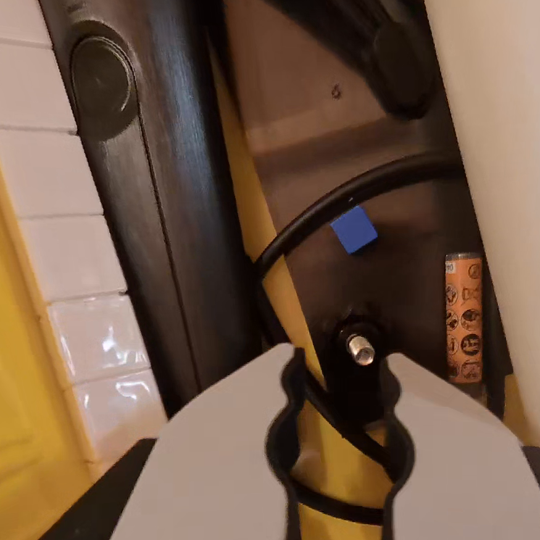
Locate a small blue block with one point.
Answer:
(354,231)

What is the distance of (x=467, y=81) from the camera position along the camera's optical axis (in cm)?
10.5

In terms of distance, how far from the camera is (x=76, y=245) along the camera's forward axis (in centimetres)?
13.8

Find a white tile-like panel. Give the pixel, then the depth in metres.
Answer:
[59,226], 0.137 metres

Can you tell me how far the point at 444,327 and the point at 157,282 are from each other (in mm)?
84

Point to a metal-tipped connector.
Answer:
(361, 347)

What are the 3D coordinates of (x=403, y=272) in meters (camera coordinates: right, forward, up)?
(0.041, 0.150, -0.002)

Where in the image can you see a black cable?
(298, 234)

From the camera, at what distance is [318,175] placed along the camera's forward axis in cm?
15.6

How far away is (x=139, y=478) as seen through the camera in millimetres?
85

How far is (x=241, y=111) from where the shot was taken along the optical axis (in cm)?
16.1

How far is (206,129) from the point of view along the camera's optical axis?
0.143m

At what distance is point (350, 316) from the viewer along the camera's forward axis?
0.148 meters

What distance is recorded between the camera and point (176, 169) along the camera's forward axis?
140 mm

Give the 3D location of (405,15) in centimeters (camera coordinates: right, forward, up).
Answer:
(3.7, 14.8, 6.4)

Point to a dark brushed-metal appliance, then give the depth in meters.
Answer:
(130,110), 0.141 meters

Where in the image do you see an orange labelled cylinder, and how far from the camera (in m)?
(462, 318), 0.138 m
